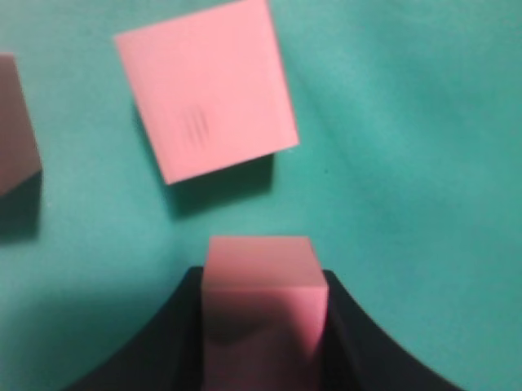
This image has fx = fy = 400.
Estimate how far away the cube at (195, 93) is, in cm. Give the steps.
Actual size ≈ 3.0 cm
Edge pixels: (139, 110), (282, 69)
Size in pixels = sqrt((282 - 139)^2 + (110 - 69)^2) = 149 px
Distance from the camera = focal length * actual size / size in pixels = 400 * 3.0 / 149 = 8.1 cm
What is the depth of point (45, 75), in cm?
10.1
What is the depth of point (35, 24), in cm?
9.7
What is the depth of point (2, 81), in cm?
9.2
